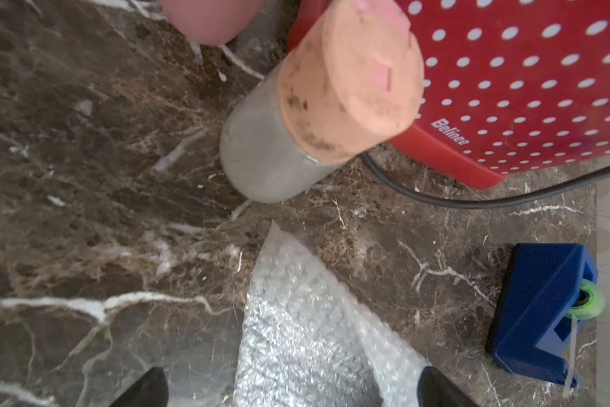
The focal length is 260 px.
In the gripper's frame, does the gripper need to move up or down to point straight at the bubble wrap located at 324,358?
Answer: You'd move down.
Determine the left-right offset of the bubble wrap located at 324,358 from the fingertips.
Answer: 2.6 centimeters to the right, approximately.
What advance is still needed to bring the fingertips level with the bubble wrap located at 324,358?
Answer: 8.2 centimeters ahead.
